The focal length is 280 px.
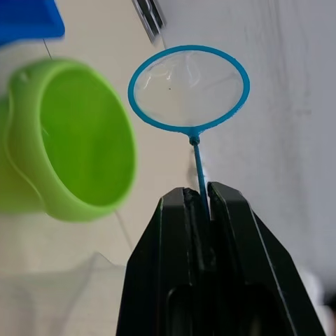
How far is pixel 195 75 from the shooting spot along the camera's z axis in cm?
17.2

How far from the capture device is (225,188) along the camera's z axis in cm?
8.3

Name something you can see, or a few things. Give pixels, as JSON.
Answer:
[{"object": "net", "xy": [188, 87]}, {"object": "green bucket", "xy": [72, 150]}]

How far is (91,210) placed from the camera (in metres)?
0.19

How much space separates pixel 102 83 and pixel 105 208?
0.10 metres

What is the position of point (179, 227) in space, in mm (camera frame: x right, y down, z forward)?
(3, 14, 67)

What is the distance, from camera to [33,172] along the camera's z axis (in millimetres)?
164

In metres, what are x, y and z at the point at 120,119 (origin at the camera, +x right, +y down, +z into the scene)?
(-0.040, -0.042, 0.237)

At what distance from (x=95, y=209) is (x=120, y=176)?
0.155 feet

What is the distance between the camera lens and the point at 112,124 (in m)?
0.24

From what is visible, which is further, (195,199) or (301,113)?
(301,113)

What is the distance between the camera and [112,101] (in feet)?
0.76

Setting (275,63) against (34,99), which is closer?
(34,99)

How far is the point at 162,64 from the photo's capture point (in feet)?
0.58

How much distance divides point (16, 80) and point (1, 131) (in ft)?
0.10

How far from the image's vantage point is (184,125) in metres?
0.16

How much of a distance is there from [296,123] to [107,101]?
20.57 inches

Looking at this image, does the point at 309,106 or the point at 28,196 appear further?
the point at 309,106
